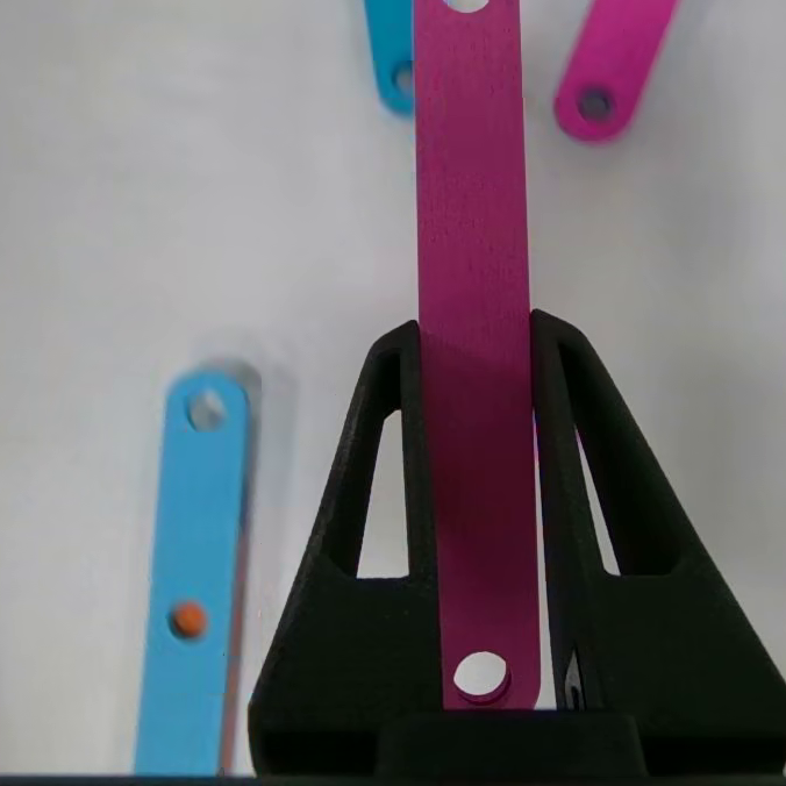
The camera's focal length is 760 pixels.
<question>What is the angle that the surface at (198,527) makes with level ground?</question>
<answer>2°.</answer>
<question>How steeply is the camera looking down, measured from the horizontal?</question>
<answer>84°.</answer>
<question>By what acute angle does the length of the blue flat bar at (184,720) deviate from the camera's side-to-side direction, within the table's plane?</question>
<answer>86°.</answer>
